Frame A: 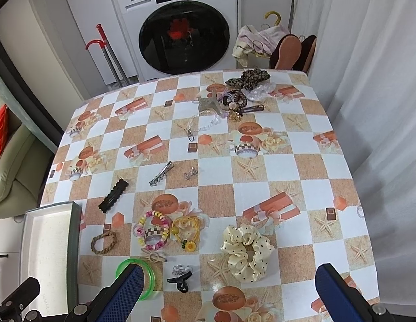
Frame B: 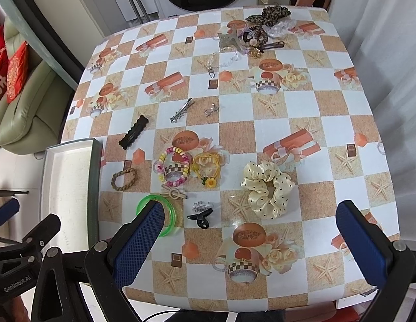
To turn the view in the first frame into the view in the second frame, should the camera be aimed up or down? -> down
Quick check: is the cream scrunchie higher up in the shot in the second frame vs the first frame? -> yes
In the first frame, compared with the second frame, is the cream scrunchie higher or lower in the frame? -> lower
